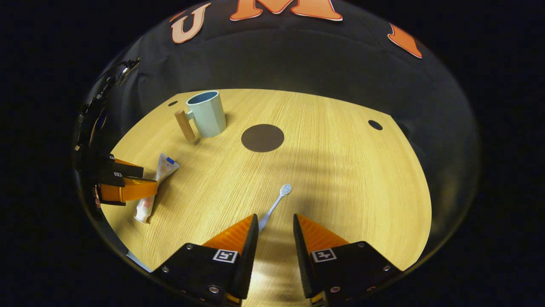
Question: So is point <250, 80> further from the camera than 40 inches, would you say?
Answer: No.

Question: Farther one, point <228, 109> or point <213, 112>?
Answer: Point <228, 109>.

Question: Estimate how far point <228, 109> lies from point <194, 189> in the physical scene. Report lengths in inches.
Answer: The distance is about 10.9 inches.

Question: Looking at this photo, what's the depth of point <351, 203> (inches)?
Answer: It's about 7.0 inches away.

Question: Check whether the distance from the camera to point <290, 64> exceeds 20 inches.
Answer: No.

